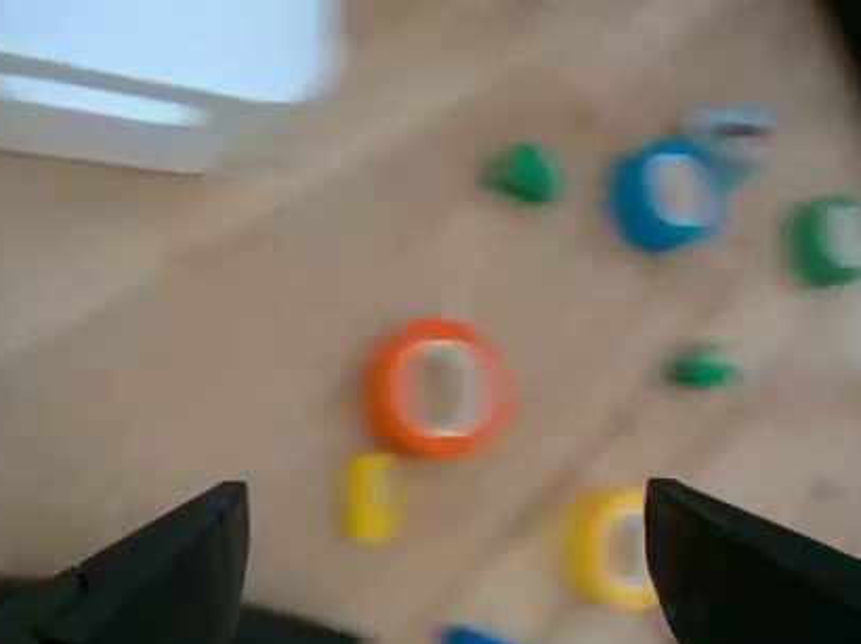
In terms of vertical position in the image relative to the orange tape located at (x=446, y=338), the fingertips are further down.
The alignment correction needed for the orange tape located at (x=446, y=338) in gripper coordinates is 0.019m to the right and 0.029m down.
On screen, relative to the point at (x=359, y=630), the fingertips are higher.
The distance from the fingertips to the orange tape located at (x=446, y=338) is 0.200m.
